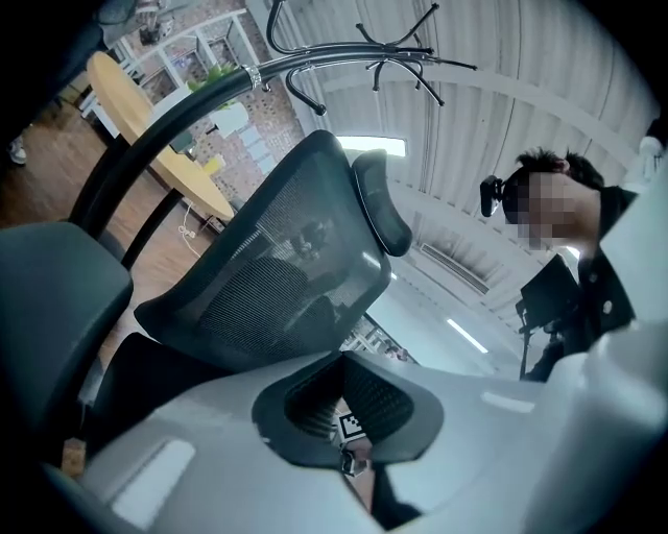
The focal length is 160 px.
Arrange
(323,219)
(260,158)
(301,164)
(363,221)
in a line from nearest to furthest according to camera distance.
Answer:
(301,164), (323,219), (363,221), (260,158)

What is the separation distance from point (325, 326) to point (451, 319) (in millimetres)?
3639

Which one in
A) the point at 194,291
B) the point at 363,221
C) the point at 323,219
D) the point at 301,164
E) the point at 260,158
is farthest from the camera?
the point at 260,158

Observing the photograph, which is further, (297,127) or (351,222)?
(297,127)

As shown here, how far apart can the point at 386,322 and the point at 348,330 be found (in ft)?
12.40

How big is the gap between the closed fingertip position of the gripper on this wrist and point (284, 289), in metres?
0.22

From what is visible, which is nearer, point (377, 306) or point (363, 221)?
point (363, 221)

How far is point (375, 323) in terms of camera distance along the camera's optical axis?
3.92 m

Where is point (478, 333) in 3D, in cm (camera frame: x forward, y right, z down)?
(260.2, 302.6, 136.4)

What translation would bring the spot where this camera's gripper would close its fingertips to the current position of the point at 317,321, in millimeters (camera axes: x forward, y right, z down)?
(276, -60, 77)

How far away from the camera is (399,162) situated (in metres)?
1.96

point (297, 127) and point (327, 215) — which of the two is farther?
point (297, 127)

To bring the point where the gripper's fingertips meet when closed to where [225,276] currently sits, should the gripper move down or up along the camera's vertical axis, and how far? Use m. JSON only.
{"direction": "up", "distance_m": 0.043}

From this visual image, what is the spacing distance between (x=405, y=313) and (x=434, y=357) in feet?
4.37

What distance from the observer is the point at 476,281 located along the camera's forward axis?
6.414 feet

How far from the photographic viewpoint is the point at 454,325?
2.73 metres

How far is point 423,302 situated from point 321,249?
4.15 m

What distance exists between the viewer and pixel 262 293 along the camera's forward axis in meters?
0.27

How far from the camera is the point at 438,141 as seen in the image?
133.3cm

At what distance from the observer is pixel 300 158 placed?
25.1 centimetres

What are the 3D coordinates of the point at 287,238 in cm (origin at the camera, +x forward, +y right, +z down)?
(28.3, -9.5, -6.0)

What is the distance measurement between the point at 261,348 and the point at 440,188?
247.1cm

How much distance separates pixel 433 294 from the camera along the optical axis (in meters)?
3.25

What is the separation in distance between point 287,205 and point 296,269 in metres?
0.12

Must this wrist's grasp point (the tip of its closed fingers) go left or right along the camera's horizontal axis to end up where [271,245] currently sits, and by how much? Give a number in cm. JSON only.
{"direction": "left", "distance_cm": 12.5}

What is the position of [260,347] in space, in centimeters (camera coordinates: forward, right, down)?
(29.4, -16.5, 16.5)

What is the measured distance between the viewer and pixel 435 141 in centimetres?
136.1
